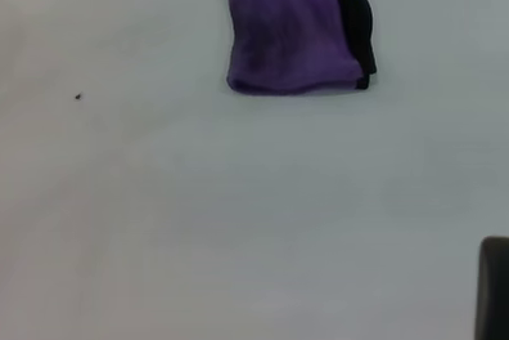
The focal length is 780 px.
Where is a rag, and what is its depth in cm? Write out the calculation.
Pixel: (293, 23)
Endpoints: (231, 15), (372, 16)
Size in the image = √((372 − 231)² + (16 − 15)²) = 141 px
Actual size ≈ 10.7 cm
Depth = focal length × actual size / size in the image = 780 × 10.7 / 141 = 59.2 cm
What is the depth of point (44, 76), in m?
0.586
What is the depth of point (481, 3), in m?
0.594
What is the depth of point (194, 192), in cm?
52.8
